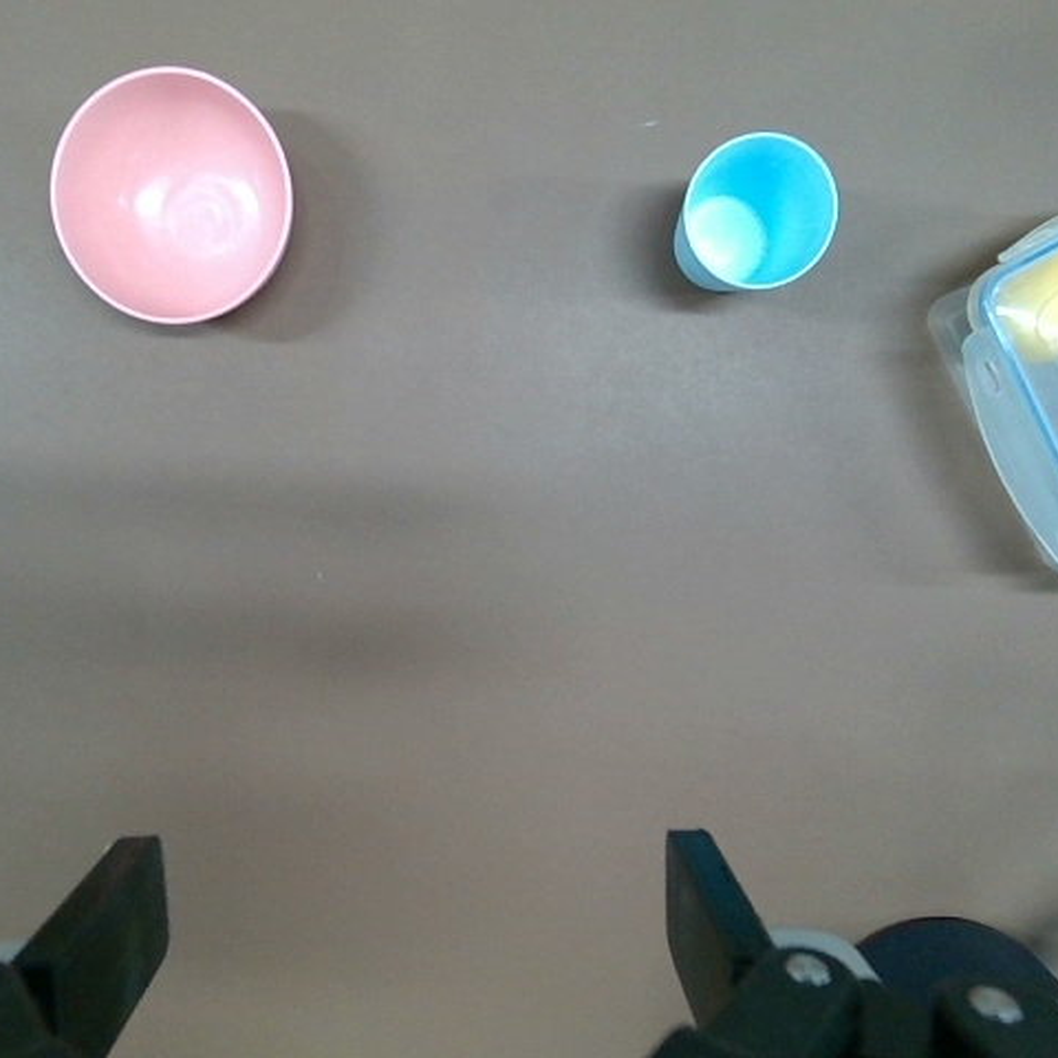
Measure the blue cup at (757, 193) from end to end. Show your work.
True size ~ 8.6 cm
Edges: (757, 133), (757, 289)
Size in pixels = 289 - 133 = 156 px
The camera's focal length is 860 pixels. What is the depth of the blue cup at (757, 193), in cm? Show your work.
Depth = focal length * true size / size in pixels = 860 * 8.6 / 156 = 47.4 cm
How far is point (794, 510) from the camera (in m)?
0.521
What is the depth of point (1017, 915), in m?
0.553
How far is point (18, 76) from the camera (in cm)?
50.5
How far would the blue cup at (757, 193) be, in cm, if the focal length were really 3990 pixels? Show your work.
Depth = focal length * true size / size in pixels = 3990 * 8.6 / 156 = 220.0 cm
